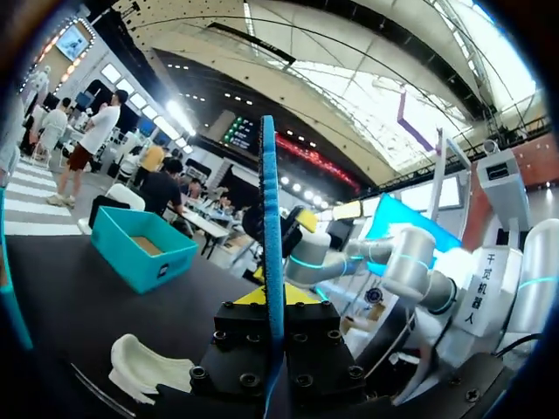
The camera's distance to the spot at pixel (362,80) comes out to 3.6m.
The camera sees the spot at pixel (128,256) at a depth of 0.4m.
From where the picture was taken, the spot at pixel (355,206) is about 5.4m away.
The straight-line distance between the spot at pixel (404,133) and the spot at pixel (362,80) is 1.8m.
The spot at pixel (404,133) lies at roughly 3.7m from the camera.
